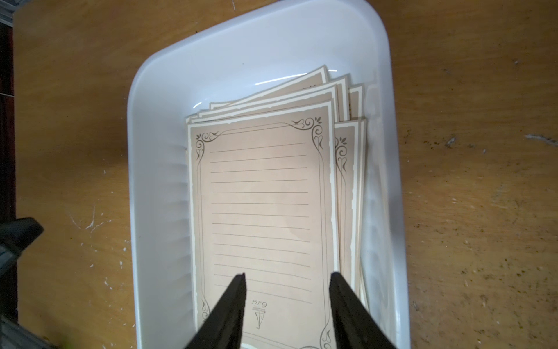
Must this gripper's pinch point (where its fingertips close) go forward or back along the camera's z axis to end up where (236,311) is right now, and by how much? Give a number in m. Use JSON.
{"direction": "back", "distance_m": 0.017}

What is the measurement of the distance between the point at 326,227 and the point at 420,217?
8.1cm

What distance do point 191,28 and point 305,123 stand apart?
0.680ft

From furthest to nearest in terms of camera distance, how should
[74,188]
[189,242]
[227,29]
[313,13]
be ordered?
1. [74,188]
2. [189,242]
3. [227,29]
4. [313,13]

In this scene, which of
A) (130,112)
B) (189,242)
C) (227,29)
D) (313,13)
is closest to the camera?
(313,13)

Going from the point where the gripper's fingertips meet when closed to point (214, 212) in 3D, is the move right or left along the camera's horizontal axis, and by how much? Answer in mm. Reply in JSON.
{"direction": "left", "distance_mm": 86}

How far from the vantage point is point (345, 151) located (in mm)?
185

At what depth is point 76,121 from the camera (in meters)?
0.367

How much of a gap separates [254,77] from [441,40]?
0.172 meters

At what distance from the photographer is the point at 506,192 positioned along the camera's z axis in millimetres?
149

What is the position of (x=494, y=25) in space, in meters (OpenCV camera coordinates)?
(0.164, -0.107, 0.150)

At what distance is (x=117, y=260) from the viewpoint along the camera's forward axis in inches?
12.92

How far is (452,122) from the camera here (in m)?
0.160

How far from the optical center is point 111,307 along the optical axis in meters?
0.336

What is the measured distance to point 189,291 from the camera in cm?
24.3

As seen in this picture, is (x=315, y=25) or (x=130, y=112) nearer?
(x=315, y=25)

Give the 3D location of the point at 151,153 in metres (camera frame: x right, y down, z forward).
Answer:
(-0.143, -0.020, 0.211)

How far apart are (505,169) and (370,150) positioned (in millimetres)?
98

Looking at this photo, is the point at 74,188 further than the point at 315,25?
Yes

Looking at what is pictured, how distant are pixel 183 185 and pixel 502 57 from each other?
0.316 m

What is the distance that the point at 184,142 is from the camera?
23.7 centimetres

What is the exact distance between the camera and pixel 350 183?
183 millimetres

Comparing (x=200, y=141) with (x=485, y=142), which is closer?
(x=485, y=142)

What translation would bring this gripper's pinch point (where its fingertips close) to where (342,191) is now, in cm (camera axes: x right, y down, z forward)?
(5.8, -3.4, 9.3)

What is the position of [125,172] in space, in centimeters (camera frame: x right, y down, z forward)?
(-25.6, -0.1, 31.7)

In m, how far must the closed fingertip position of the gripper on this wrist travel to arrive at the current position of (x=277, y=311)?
0.153

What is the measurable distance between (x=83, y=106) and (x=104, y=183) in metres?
0.145
